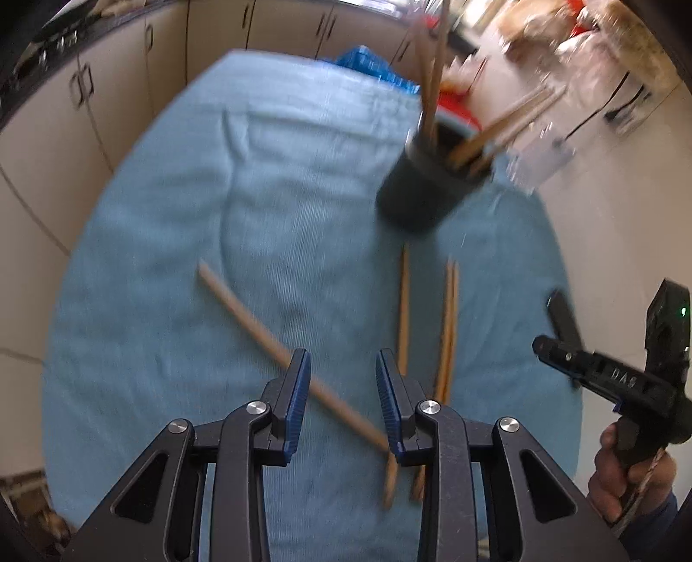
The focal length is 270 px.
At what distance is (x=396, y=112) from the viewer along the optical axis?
1.197ft

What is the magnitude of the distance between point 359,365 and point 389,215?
5.80 inches

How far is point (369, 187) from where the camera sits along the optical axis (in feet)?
0.890

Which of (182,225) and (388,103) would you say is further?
(388,103)

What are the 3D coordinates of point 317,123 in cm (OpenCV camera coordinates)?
(-3.4, -20.7, 28.8)

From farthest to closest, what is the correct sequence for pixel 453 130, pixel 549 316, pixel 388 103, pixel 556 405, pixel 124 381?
pixel 388 103
pixel 549 316
pixel 556 405
pixel 453 130
pixel 124 381

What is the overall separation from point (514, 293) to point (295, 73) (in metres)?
0.476

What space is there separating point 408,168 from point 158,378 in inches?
10.05

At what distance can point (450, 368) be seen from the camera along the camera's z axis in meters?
0.218

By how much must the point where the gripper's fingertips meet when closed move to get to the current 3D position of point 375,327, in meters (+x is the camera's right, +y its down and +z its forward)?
(0.026, -0.003, 0.085)

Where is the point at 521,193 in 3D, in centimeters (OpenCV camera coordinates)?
(35.1, -18.9, 41.7)

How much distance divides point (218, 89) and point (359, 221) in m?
0.289

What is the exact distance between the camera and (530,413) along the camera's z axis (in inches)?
9.33

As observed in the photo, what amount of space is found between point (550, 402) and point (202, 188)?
1.584ft

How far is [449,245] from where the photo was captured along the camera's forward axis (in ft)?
0.923

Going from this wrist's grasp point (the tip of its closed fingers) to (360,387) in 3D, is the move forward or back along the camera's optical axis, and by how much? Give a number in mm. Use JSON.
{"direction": "forward", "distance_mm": 62}

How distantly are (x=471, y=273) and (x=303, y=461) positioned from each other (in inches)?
9.94

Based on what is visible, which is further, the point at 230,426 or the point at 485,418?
the point at 485,418

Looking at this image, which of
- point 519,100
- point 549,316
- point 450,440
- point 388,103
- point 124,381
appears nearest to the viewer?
point 450,440

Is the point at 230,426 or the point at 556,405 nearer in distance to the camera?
the point at 230,426

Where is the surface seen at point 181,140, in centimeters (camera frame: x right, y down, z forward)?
(-17.7, -16.2, 21.8)

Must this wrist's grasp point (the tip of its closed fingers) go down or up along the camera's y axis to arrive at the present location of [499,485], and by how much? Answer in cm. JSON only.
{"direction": "down", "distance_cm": 1.9}

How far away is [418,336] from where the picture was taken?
0.226m

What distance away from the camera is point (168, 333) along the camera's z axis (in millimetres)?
159

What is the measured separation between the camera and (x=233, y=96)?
26.7 centimetres

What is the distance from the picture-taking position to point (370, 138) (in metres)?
0.308

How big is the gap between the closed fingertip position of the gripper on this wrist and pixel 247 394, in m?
0.084
